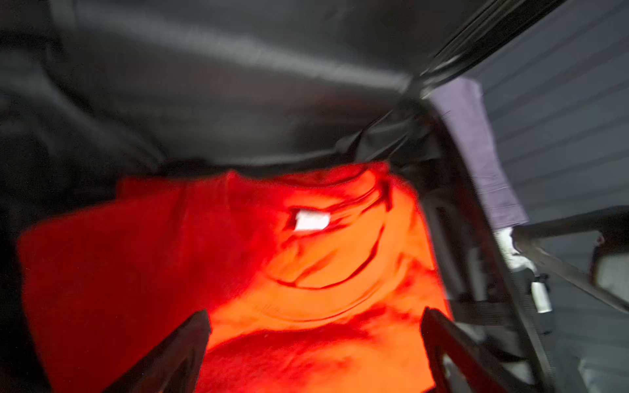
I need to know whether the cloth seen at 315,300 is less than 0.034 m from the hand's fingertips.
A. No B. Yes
A.
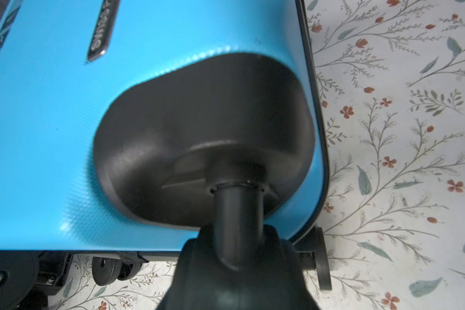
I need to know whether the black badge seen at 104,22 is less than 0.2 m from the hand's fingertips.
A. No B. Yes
B.
